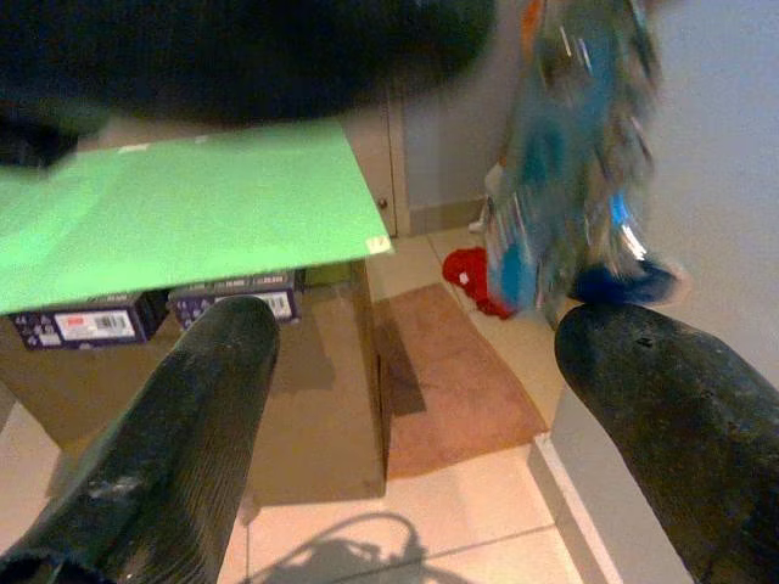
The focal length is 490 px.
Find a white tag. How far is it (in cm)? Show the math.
Position in the image: (110, 323)
Endpoints: (60, 327), (131, 323)
Span in the image = √((131 - 60)² + (327 - 323)²) = 71 px
Actual span ≈ 7.8 cm
Depth = focal length × actual span / span in the image = 490 × 7.8 / 71 = 53.8 cm
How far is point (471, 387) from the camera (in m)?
1.038
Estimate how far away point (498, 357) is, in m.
1.094
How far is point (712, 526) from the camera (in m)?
0.063
